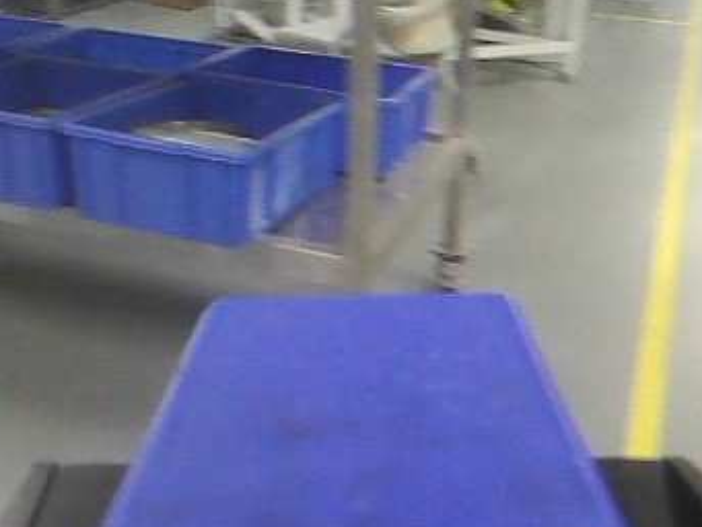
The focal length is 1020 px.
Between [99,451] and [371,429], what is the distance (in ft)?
5.802

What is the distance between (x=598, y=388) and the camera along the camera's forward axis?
2025mm

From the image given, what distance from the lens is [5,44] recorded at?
94.06 inches

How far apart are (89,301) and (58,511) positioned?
7.491 feet

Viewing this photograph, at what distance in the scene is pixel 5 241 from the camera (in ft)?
8.533

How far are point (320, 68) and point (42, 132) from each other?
60.0cm

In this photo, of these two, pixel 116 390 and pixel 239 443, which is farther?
pixel 116 390

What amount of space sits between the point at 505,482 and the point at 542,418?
1.1 cm

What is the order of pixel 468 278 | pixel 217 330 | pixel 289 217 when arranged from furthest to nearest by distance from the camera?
pixel 468 278, pixel 289 217, pixel 217 330

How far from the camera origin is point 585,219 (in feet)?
9.254

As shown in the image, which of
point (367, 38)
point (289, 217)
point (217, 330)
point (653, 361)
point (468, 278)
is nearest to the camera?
point (217, 330)

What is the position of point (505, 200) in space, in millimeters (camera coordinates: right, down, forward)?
(446, -183, 2941)

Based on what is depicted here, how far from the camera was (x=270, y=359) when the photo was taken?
0.109 metres

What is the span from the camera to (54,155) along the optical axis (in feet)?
6.030

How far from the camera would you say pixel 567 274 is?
249.4cm

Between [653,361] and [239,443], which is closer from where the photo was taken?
[239,443]

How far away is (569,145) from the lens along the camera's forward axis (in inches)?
134.25

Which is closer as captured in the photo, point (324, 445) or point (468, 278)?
point (324, 445)

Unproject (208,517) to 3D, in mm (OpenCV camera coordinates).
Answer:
(-11, 20, 82)

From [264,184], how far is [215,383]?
65.88 inches

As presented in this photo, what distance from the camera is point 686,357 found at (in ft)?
7.024

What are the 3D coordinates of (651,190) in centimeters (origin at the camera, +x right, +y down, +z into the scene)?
(89.1, -21.8, 302.1)

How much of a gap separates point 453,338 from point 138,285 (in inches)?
91.88
